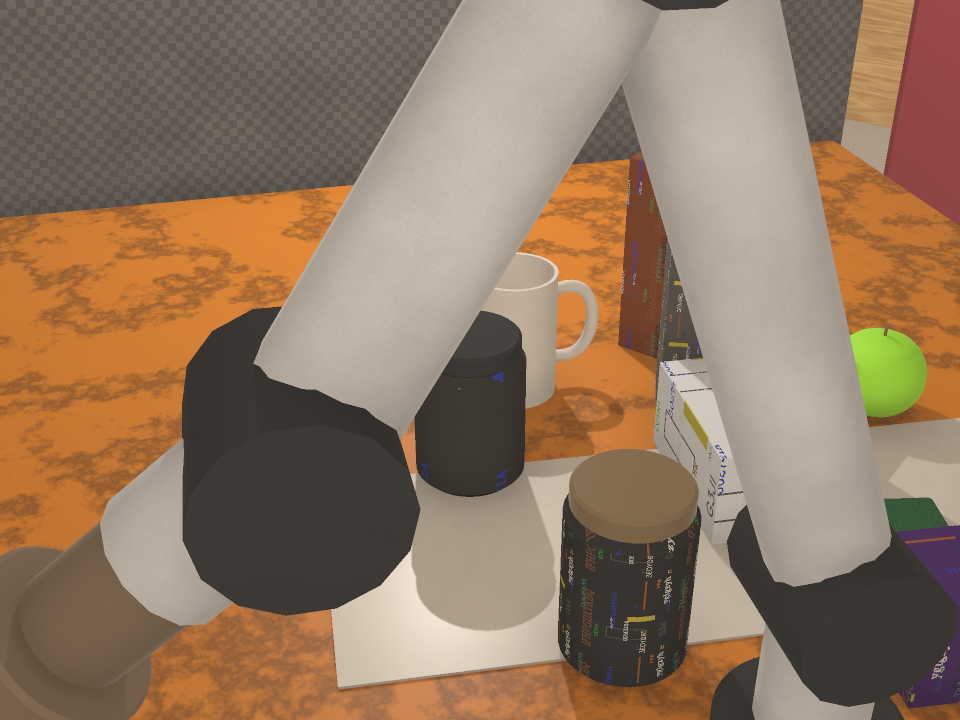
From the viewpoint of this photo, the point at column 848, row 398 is 48.5 cm away.
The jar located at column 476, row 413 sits 80.0 cm from the camera.
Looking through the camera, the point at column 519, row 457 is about 84.5 cm away.
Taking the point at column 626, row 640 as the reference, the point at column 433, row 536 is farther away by 14.7 cm.
